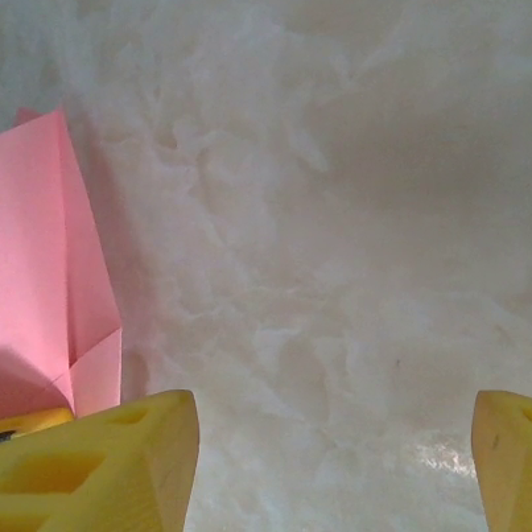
What's the distance from the claw tips to the paper seen at x=23, y=366?
A: 16.8 cm
B: 8.7 cm
C: 32.7 cm
D: 63.6 cm
-> A
